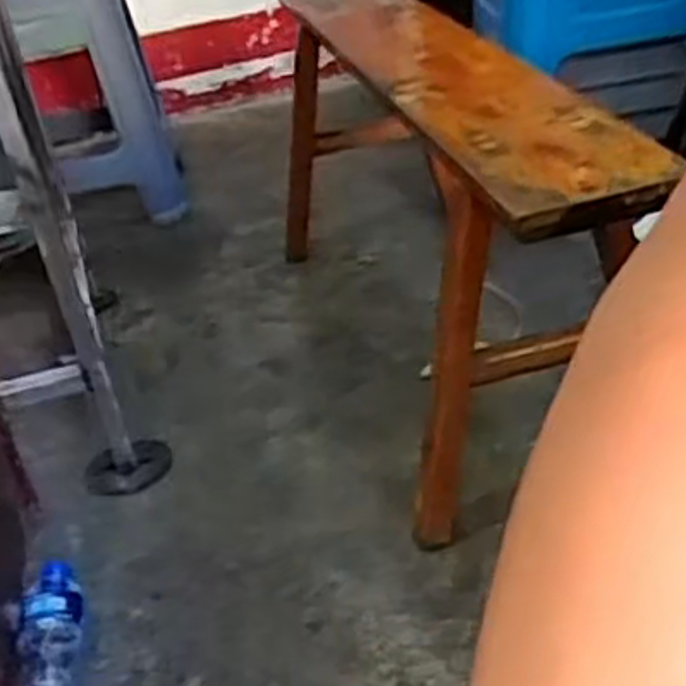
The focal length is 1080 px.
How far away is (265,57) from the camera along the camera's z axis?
8.485 ft

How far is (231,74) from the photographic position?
2.547 meters

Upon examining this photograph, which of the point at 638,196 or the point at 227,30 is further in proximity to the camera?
the point at 227,30

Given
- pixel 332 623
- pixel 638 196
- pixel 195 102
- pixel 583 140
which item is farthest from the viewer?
pixel 195 102

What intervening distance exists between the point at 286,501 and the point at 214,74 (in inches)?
61.69

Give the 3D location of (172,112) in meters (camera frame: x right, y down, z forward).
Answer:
(-0.383, -0.519, 2.518)

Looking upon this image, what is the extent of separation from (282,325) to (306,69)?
0.379 m

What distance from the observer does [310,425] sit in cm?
134.2

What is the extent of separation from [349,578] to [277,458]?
25.3 centimetres

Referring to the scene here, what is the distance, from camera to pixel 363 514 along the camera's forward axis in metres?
1.167

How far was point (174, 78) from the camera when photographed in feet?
8.184

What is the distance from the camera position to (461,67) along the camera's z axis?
3.849 feet

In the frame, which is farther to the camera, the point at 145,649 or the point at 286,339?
the point at 286,339

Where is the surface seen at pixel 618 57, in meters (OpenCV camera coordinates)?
(0.436, -0.451, 1.724)

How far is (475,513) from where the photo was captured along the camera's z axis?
1.144m

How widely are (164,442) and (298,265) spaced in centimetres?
51.4

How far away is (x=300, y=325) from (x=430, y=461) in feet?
1.895

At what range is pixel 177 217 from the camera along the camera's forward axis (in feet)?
6.763

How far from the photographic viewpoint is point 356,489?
3.961ft

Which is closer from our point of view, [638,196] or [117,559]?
[638,196]

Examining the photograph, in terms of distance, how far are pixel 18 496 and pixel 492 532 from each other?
53.9 cm

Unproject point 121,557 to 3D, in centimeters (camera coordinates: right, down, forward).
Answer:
(-24.1, 23.4, 118.0)

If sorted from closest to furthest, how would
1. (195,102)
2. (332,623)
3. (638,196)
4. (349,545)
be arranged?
(638,196)
(332,623)
(349,545)
(195,102)
